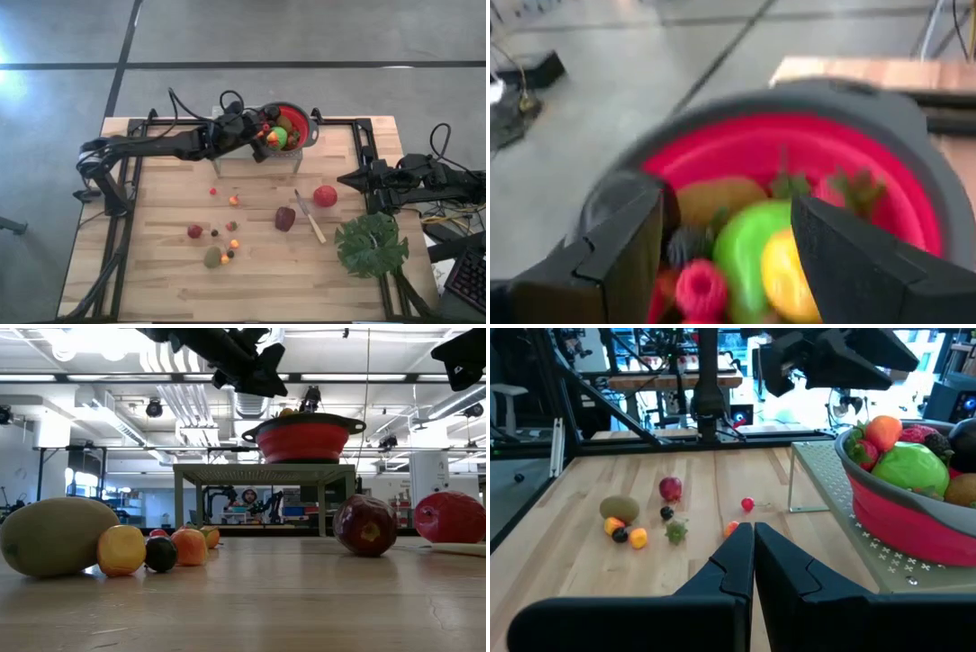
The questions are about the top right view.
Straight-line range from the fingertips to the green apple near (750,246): 0.07 metres.
